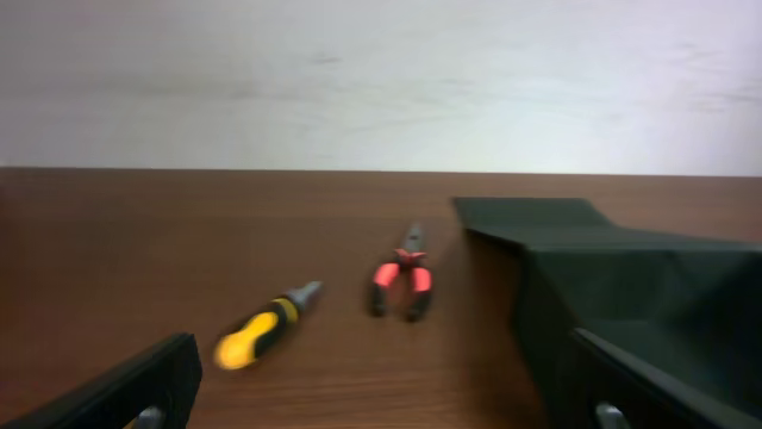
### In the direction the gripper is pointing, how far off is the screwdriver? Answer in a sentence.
Ignoring sideways offset, the screwdriver is ahead of the fingertips along the tool axis by 13.4 cm.

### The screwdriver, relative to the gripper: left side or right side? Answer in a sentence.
Relative to my fingers, the screwdriver is on my left.

